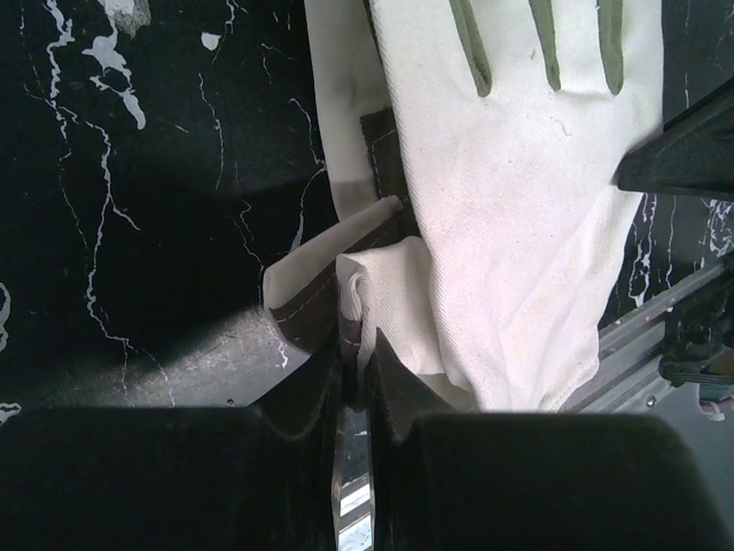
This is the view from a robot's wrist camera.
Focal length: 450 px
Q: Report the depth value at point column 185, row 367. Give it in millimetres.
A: 165 millimeters from the camera.
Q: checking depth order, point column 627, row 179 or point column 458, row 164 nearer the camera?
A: Point column 458, row 164, it seems.
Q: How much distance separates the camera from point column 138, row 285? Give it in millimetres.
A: About 150 millimeters from the camera.
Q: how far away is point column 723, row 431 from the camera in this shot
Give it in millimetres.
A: It's 448 millimeters away.
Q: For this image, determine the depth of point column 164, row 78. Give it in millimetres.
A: It's 140 millimeters away.
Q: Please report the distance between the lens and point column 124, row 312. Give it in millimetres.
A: Depth: 150 millimeters.
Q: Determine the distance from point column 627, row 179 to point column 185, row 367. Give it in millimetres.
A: Estimated: 195 millimeters.
